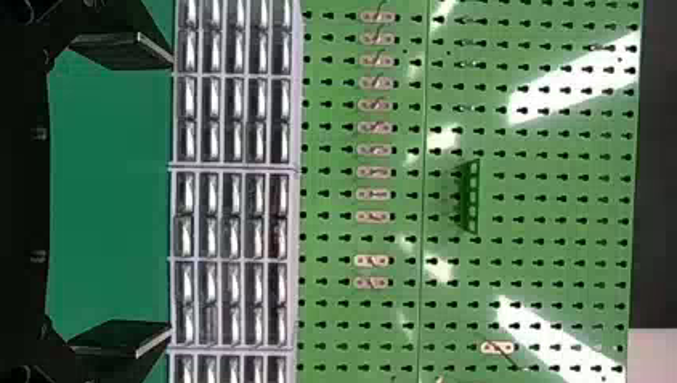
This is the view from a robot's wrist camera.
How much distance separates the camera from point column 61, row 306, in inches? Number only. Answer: 14.9
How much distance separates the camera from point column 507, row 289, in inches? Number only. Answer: 31.0
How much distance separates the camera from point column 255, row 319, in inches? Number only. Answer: 24.8
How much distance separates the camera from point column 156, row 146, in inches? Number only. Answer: 22.7
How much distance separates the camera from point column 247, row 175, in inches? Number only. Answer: 24.6
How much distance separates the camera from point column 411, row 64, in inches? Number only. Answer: 31.1
